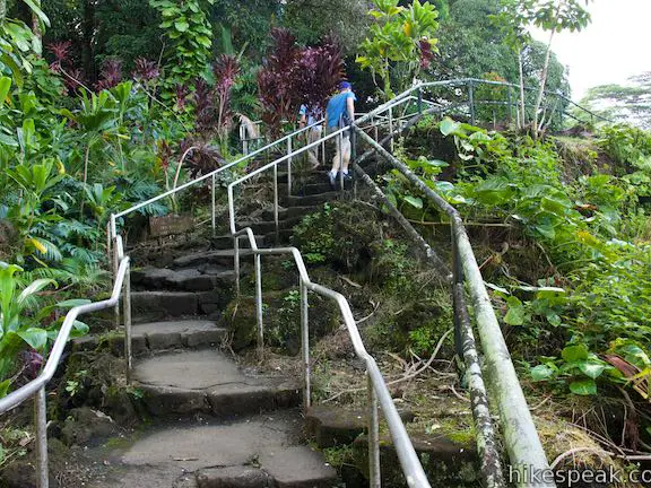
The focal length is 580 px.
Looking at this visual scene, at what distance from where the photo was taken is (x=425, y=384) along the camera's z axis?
319cm

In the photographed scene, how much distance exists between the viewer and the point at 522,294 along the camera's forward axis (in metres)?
3.71

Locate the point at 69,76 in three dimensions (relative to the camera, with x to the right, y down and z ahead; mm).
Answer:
(-3585, -2351, 8035)

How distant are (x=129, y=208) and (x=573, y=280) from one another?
402cm

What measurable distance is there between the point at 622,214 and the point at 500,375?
476 centimetres

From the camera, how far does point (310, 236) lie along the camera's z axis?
5.06 m

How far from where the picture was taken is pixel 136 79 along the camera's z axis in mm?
8103

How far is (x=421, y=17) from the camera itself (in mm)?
7515

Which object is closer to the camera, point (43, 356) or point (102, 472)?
point (102, 472)

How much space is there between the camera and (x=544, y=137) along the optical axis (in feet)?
21.9

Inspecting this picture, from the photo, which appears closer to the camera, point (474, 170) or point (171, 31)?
point (474, 170)

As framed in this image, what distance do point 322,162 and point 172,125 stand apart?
8.67 feet

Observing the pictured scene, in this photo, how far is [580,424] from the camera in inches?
104

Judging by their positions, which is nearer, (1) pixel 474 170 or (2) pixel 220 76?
(1) pixel 474 170

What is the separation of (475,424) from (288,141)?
5.25 meters

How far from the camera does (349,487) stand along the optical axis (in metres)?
2.59

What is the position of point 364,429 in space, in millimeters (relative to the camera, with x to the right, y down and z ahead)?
(180, 861, 2689)

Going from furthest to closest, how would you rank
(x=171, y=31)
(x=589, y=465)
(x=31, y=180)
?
1. (x=171, y=31)
2. (x=31, y=180)
3. (x=589, y=465)

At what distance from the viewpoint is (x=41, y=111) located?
7.18 metres

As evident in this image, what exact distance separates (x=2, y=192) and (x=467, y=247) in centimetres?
420

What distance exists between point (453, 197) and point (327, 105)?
363 centimetres

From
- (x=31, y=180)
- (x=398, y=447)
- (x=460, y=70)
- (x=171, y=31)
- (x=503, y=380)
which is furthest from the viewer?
(x=460, y=70)

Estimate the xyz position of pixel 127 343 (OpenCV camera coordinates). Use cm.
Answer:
(-121, 61, 351)
